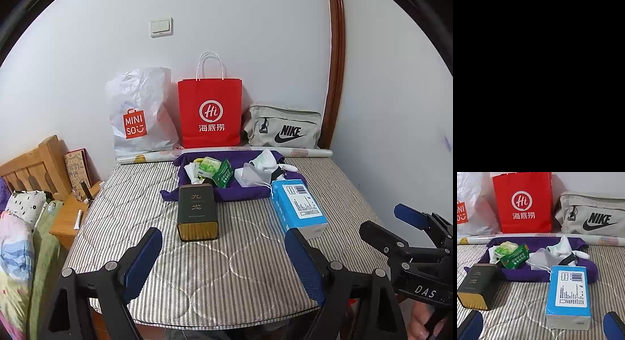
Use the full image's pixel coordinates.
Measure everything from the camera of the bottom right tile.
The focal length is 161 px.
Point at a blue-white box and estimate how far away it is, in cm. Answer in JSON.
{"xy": [569, 294], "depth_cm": 33.4}
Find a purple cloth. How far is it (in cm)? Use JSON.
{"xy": [519, 273], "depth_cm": 44.4}
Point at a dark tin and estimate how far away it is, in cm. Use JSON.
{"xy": [478, 286], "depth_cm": 36.2}
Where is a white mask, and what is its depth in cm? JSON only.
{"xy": [540, 257], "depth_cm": 49.2}
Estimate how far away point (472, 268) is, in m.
0.423
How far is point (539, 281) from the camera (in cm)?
45.6
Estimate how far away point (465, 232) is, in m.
0.648
